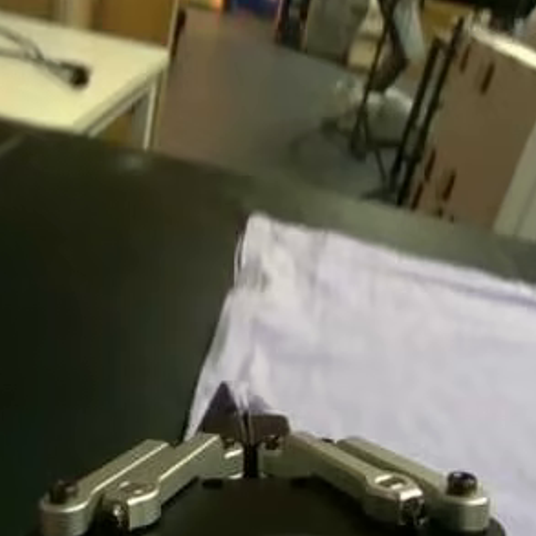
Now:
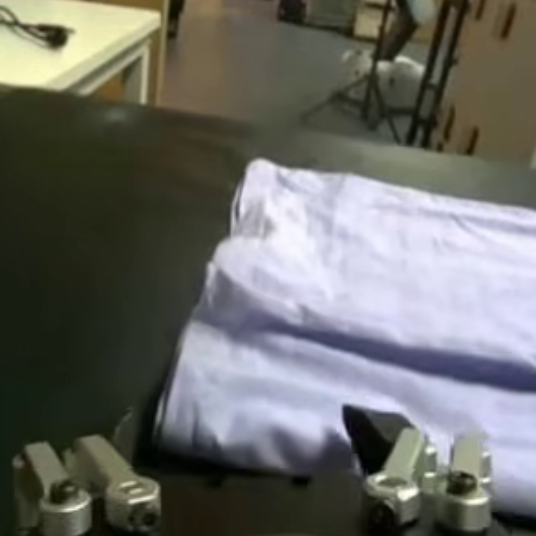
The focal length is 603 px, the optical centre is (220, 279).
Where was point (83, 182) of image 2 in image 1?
[111, 226]
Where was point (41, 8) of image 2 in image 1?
[61, 40]
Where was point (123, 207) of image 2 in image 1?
[145, 252]
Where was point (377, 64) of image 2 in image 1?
[368, 97]
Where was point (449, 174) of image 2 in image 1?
[415, 235]
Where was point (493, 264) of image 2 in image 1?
[442, 320]
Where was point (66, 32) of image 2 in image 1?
[86, 72]
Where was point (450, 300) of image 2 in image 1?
[405, 349]
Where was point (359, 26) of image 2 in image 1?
[353, 55]
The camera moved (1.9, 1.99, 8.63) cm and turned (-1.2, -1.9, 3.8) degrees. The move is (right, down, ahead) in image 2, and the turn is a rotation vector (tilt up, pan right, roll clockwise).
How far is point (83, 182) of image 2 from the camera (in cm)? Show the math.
In image 1: (111, 226)
Lens distortion: small
With the camera's turn undone = (111, 226) rotated by (1.2, 1.9, -3.8) degrees = (128, 220)
Shift in x = 128 - 83 = 45 px
Pixels from centre = 128 - 220 = -92 px
Depth = (focal length * move right - pixels from centre * move ahead) / shift = (603 * 1.9 - (-92) * 8.63) / 45 = (1145.7 - (-793.96)) / 45 = 1939.66 / 45 = 43.1 cm
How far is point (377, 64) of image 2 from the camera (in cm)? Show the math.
In image 1: (368, 97)
Lens distortion: small
With the camera's turn undone = (368, 97) rotated by (1.2, 1.9, -3.8) degrees = (377, 71)
Shift in y = 71 - 64 = 7 px, too small to triangulate
Estimated depth ≈ 349.2 cm
